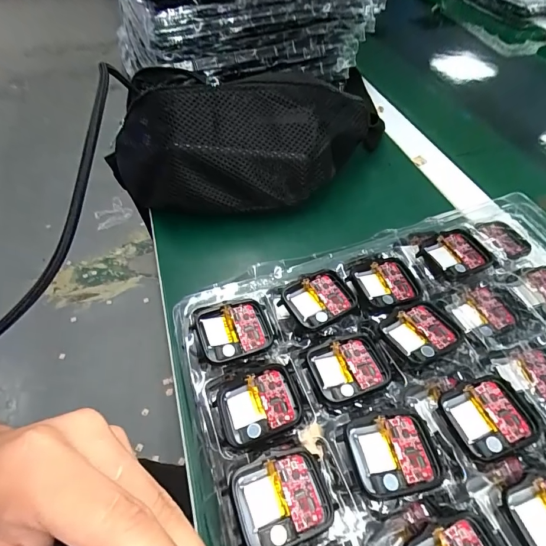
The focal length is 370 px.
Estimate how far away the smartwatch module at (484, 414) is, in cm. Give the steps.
Endpoints: (470, 381), (508, 455)
Real size ≈ 4.5 cm
Apparent size = √((508 - 470)² + (455 - 381)²) = 83 px
Depth = focal length · real size / apparent size = 370 · 4.5 / 83 = 20.1 cm
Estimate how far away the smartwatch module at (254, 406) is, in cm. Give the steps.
Endpoints: (220, 423), (298, 389)
Real size ≈ 4.6 cm
Apparent size = √((298 - 220)² + (423 - 389)²) = 85 px
Depth = focal length · real size / apparent size = 370 · 4.6 / 85 = 20.0 cm
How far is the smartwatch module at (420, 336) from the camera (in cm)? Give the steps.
Endpoints: (397, 309), (438, 359)
Real size ≈ 4.0 cm
Apparent size = √((438 - 397)² + (359 - 309)²) = 65 px
Depth = focal length · real size / apparent size = 370 · 4.0 / 65 = 22.8 cm
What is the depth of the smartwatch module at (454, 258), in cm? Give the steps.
Endpoints: (435, 233), (471, 274)
Real size ≈ 3.9 cm
Apparent size = √((471 - 435)² + (274 - 233)²) = 55 px
Depth = focal length · real size / apparent size = 370 · 3.9 / 55 = 26.2 cm
